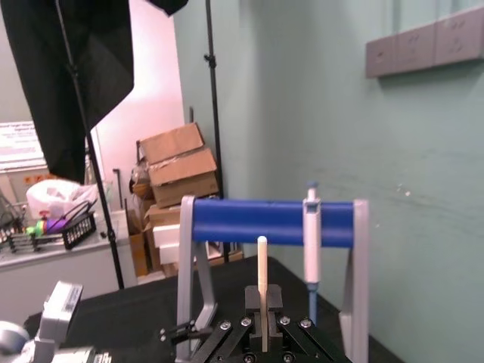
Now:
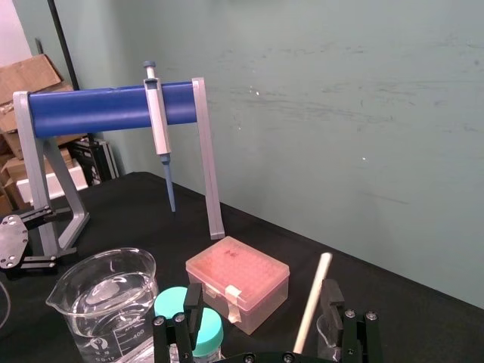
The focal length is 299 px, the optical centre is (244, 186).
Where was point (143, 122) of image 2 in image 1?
[295, 239]
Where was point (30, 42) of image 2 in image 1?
[185, 110]
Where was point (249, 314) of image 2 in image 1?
out of view
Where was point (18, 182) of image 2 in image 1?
[154, 228]
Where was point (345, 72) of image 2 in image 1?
out of view
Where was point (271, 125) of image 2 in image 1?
[421, 231]
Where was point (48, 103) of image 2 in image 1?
[209, 209]
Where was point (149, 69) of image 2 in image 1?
[310, 190]
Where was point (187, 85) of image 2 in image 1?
[347, 207]
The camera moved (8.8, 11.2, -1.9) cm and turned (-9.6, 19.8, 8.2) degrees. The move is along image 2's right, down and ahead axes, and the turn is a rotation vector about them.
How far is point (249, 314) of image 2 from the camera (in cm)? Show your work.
Same point in image 1: out of view, so can't triangulate
Depth by eye ≈ 33.8 cm
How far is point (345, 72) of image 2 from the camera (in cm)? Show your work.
Same point in image 1: out of view, so can't triangulate
Depth by eye ≈ 65.4 cm
